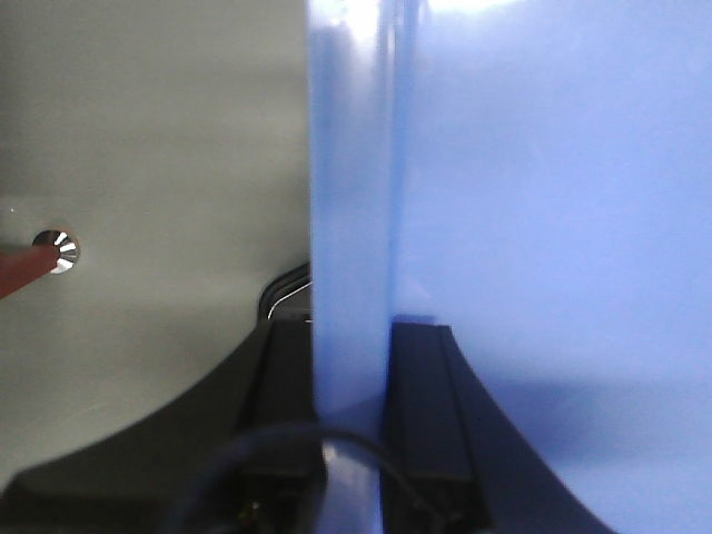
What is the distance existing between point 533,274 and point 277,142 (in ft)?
2.935

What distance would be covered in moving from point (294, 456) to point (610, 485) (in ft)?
0.370

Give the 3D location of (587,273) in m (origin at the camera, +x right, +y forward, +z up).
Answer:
(0.059, 0.135, -0.008)

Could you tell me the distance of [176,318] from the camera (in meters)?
0.962

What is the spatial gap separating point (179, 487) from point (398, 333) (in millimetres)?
59

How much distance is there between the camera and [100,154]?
953 millimetres

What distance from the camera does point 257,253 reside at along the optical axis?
3.300 feet

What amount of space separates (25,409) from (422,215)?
3.588 feet

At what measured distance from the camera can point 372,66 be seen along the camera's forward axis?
83 millimetres

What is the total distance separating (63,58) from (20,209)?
312 mm

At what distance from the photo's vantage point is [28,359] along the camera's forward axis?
40.10 inches

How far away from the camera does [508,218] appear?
5.12 inches

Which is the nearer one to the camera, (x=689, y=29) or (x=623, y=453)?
(x=689, y=29)

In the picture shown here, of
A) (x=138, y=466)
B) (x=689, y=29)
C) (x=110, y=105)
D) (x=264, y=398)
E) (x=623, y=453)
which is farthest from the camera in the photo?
(x=110, y=105)

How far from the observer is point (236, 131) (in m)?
0.972

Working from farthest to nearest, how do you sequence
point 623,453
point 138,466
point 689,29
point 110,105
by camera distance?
point 110,105
point 623,453
point 689,29
point 138,466

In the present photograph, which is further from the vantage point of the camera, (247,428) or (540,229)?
(540,229)

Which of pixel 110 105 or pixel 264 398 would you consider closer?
pixel 264 398

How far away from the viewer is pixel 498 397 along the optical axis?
13.7 cm

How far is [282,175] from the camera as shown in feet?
3.315

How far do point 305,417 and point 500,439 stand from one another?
0.097ft

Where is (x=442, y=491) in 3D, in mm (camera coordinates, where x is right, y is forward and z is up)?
(13, 72, -32)

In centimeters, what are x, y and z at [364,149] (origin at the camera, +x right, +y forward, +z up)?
(0.3, 8.6, 1.4)
